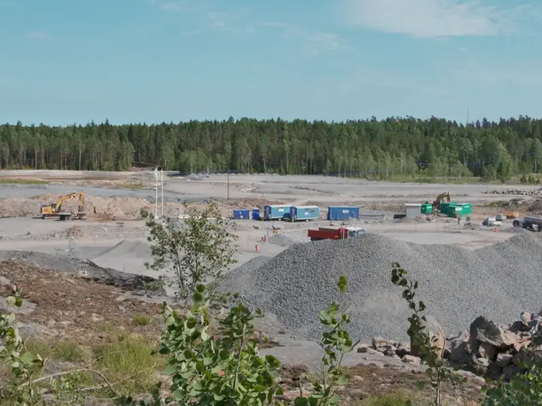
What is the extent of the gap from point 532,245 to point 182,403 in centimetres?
2526

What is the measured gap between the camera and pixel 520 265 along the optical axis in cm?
2554

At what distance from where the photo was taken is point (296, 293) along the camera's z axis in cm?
2293

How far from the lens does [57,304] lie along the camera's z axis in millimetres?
18394

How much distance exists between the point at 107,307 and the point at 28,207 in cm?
4987

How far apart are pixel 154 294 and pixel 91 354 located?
9.82 meters

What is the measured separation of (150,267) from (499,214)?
52.1m

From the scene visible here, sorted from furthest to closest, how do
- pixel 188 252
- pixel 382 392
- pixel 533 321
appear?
pixel 188 252 → pixel 533 321 → pixel 382 392

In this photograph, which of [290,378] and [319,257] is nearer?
[290,378]

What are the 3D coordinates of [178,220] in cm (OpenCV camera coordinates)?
(-404, 76, 2977)

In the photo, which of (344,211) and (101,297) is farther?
(344,211)

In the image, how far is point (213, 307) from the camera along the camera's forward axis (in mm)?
18680

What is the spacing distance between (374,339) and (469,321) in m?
4.72

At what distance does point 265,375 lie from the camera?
4.13 metres

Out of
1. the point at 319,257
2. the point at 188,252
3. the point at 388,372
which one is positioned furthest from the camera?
the point at 319,257

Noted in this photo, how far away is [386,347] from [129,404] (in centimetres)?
1403

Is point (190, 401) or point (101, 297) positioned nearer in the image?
point (190, 401)

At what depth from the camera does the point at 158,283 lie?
71.3ft

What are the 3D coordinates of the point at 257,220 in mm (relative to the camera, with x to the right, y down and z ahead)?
(-1235, 1578, 61598)

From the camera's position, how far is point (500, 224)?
57.2 m

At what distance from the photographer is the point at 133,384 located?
9.91 m

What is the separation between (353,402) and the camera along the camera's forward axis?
1050cm

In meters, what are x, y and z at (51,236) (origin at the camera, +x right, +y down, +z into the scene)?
(-15.10, 2.32, 46.99)
